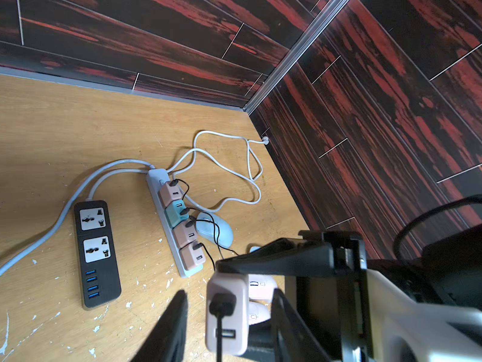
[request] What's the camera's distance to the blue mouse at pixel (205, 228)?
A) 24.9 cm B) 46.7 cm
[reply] B
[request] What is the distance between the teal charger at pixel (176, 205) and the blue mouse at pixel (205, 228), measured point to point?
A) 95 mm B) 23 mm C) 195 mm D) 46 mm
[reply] A
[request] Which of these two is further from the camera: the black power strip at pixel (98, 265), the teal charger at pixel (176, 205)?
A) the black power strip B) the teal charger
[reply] B
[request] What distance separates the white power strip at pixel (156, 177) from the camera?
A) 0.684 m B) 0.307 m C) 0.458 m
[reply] C
